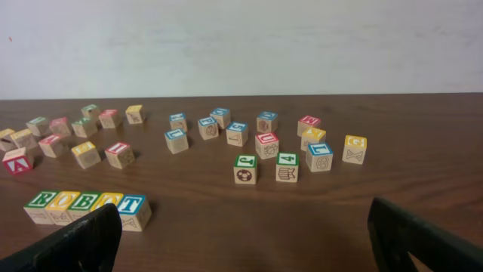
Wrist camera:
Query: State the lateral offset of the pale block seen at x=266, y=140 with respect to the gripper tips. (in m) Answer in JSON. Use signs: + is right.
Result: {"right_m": 0.041}
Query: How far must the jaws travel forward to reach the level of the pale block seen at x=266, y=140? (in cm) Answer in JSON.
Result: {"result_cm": 27.9}
